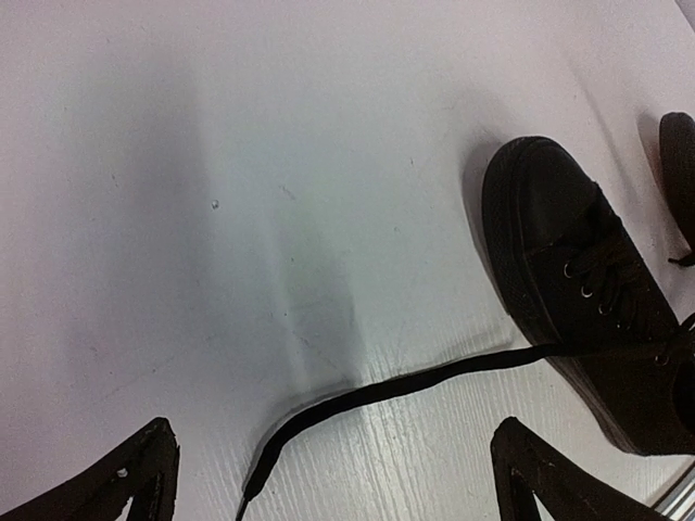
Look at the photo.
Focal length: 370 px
The camera depth at pixel (x=497, y=483) is 8 centimeters.
Between pixel (x=449, y=110) and pixel (x=161, y=378), the one that comes first in depth is pixel (x=161, y=378).
The real-world distance between pixel (x=302, y=401) and pixel (x=449, y=110) is approximately 19 centimeters.
The z-distance from the camera to pixel (x=302, y=401) is 17 centimeters.
